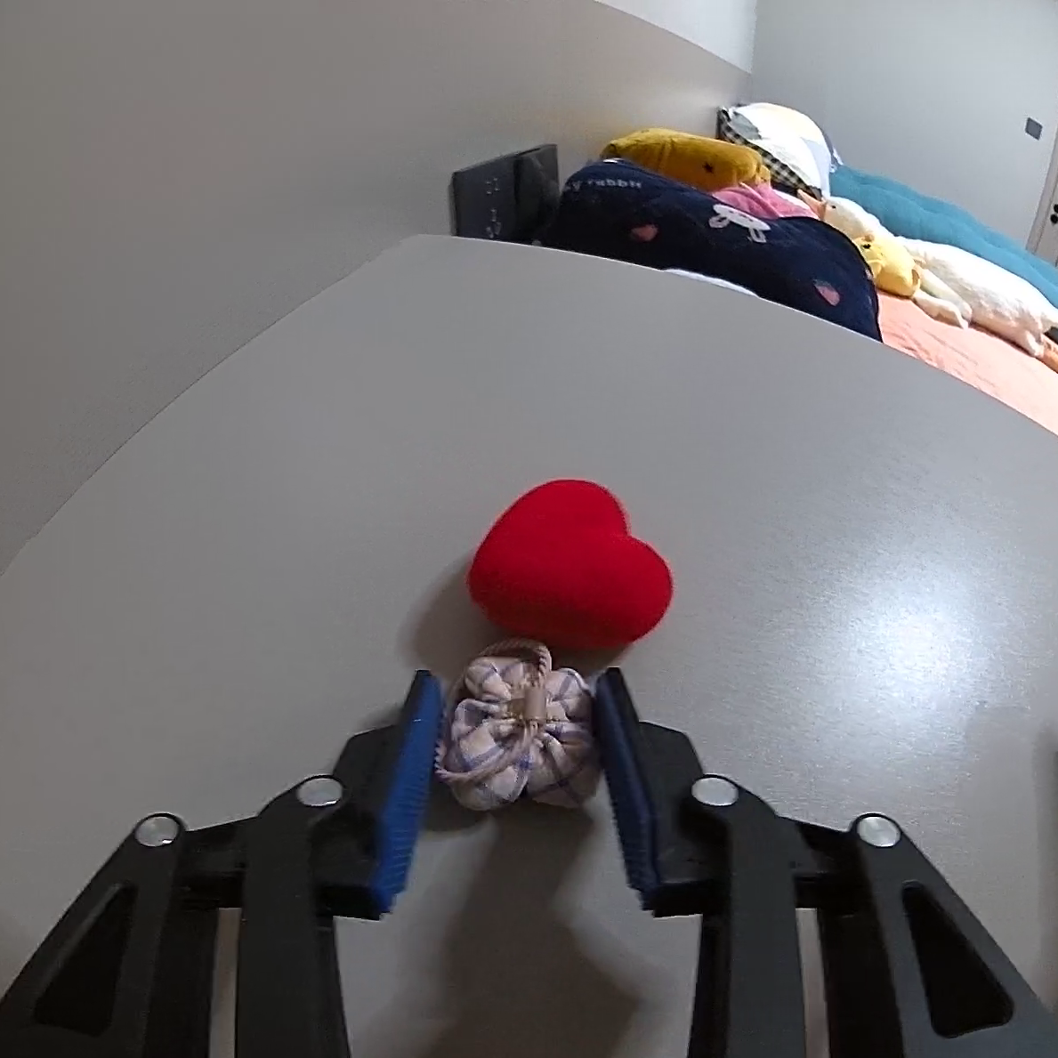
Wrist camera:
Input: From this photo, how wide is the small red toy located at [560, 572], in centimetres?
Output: 3.9 centimetres.
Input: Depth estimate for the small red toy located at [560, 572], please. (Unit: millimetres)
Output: 124 millimetres.
